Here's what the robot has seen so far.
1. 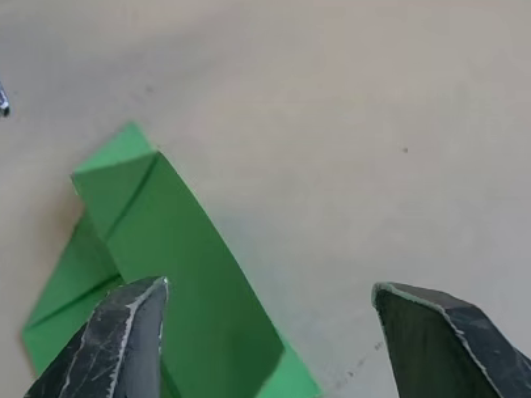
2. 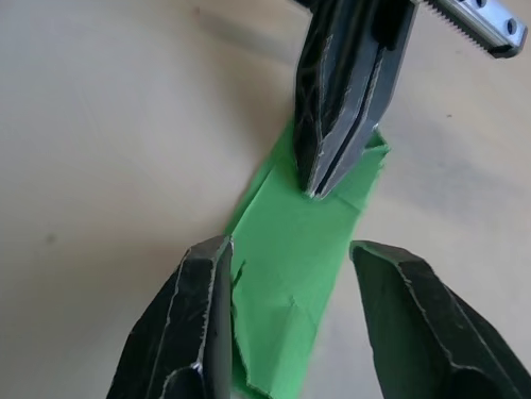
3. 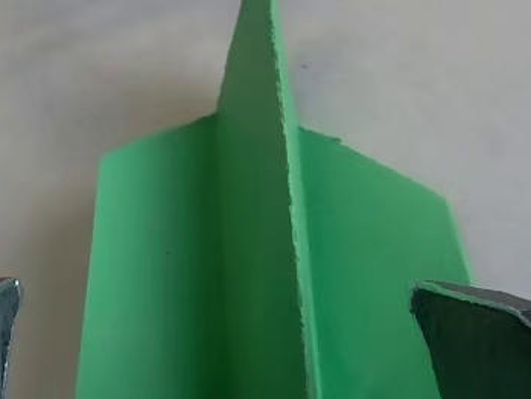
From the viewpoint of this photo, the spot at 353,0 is 0.196 meters away.
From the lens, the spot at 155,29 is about 0.195 meters away.
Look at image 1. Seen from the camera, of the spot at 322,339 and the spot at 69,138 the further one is the spot at 69,138.
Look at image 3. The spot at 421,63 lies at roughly 0.177 meters from the camera.
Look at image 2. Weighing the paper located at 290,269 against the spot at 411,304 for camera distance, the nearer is the spot at 411,304.
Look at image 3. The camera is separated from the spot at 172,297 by 0.137 meters.
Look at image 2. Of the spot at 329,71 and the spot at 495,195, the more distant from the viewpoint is the spot at 495,195.
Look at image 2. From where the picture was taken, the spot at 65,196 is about 0.113 meters away.
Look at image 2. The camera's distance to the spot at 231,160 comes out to 0.140 meters.
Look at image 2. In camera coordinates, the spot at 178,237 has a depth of 0.120 meters.
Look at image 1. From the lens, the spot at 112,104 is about 0.218 meters away.
